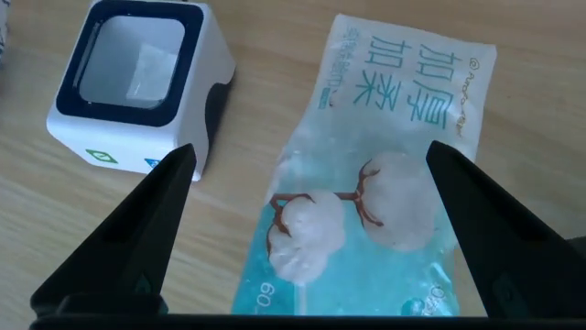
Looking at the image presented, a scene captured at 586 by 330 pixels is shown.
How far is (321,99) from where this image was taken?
0.175 metres

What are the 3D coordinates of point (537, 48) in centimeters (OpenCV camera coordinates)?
(18.7, -8.9, 22.2)

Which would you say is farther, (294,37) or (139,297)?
(294,37)

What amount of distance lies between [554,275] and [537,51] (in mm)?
228

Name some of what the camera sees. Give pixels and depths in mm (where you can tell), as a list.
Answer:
- tissue pack (402,92): 169 mm
- scanner (137,82)

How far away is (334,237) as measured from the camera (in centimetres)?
14.3

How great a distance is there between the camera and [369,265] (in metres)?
0.137

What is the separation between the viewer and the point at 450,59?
0.579 feet

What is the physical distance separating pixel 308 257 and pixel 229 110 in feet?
0.468

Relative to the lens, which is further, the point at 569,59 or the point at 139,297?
the point at 569,59

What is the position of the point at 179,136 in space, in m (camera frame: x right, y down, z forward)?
(-0.066, -0.018, 0.182)

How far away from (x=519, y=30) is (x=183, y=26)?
0.823ft

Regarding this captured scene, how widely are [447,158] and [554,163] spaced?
14.3 centimetres

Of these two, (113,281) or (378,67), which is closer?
(113,281)

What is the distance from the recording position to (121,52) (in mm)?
204

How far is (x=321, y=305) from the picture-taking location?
13.5 cm

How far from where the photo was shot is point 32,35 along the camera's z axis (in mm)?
277

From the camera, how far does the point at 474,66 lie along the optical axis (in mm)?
175
